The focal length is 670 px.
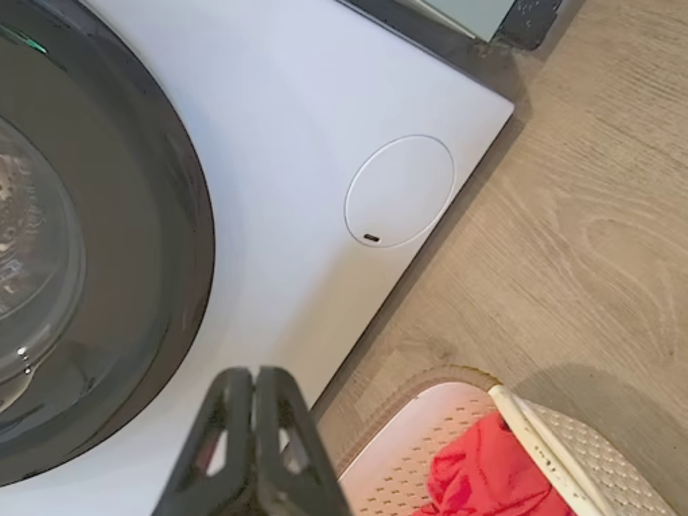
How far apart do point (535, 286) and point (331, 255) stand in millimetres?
178

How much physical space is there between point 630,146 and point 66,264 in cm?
46.3

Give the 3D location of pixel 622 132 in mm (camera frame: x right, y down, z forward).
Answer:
(222, -101, 575)

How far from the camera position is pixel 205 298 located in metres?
0.550

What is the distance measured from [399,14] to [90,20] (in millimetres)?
251

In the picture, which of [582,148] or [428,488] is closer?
[428,488]

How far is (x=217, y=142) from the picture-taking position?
0.512 m

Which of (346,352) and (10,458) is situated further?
(346,352)

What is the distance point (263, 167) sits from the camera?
1.778 feet

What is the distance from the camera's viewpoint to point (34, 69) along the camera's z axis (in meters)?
0.396

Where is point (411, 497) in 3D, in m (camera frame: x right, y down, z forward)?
(0.052, 0.191, 0.536)

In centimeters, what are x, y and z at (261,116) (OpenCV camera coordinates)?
(-6.6, -11.0, 51.7)

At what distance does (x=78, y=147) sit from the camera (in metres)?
0.441

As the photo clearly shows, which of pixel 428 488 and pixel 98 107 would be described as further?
pixel 428 488

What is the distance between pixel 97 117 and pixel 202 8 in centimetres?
10.7

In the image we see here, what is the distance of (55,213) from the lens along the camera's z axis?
0.490 metres

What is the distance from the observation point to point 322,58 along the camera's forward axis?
1.698ft

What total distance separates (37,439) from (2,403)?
0.153 ft

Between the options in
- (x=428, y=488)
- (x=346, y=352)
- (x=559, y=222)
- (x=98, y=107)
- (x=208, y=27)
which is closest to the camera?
(x=98, y=107)

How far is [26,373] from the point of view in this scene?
1.799ft

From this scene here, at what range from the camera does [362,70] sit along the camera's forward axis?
53.8cm

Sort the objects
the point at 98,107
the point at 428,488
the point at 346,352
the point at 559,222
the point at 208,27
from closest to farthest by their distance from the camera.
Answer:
the point at 98,107 → the point at 208,27 → the point at 428,488 → the point at 559,222 → the point at 346,352

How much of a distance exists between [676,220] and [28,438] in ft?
1.832
